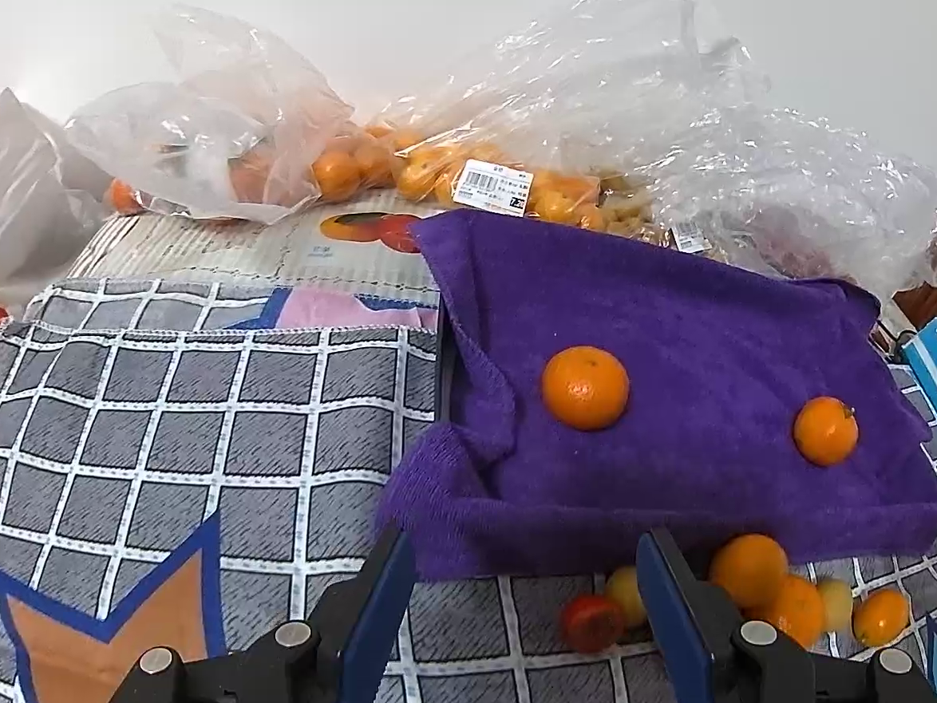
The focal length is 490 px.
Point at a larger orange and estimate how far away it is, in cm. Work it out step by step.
Pixel: (582, 382)
Edge pixels: (541, 388), (629, 388)
Size in the image = 629 - 541 = 88 px
True size ~ 4.2 cm
Depth = focal length * true size / size in the image = 490 * 4.2 / 88 = 23.4 cm
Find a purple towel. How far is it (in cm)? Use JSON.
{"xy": [724, 353], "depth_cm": 31.2}
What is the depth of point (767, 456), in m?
0.264
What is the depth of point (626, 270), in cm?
31.7
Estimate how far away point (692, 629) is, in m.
0.078
